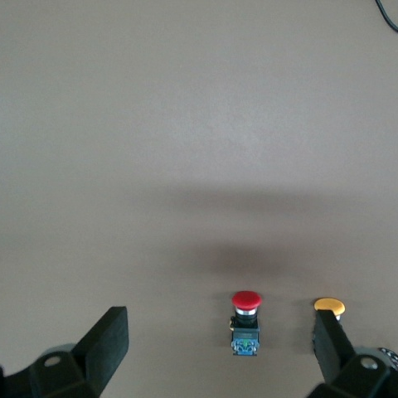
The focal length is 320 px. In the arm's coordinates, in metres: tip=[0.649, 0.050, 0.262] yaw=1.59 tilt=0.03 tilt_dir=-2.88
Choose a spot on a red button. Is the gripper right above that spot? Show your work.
Red button: pixel (245, 319)
Going straight down, the gripper lands at: (237, 227)
Error right in the picture ≈ 0.010 m
Error up in the picture ≈ -0.116 m
Picture right, in the arm's axes = (cos(yaw), sin(yaw)) = (cos(1.59), sin(1.59)) = (-0.019, 1.000)
Picture up, in the arm's axes = (-sin(yaw), cos(yaw)) = (-1.000, -0.019)
Move = error right × picture right + error up × picture up = 0.010 × (-0.019, 1.000) + (-0.116) × (-1.000, -0.019) = (0.116, 0.012) m
Target = tip + move = (0.649, 0.050) + (0.116, 0.012) = (0.765, 0.062) m
Length of the move = √(0.116² + 0.012²) = 0.117 m
Lined up (within 0.02 m)? 0.117 ≥ 0.02, so no
